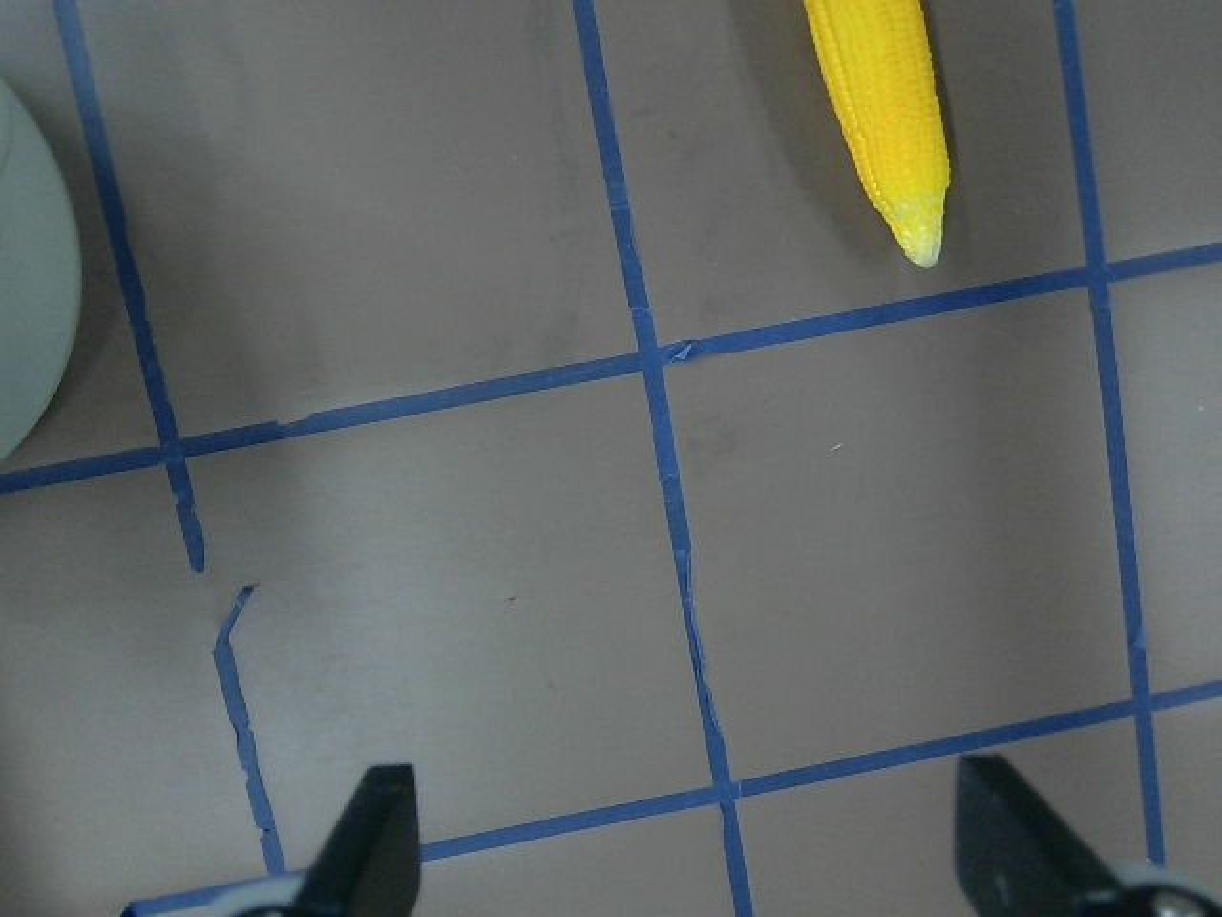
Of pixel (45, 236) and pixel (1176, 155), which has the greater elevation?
Pixel (45, 236).
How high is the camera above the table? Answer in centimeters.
Approx. 45.5 cm.
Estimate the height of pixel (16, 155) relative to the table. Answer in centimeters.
Approx. 2.8 cm.
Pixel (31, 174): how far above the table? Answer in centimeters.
Approx. 2.7 cm.
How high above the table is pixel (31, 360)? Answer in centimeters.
Approx. 3.0 cm.
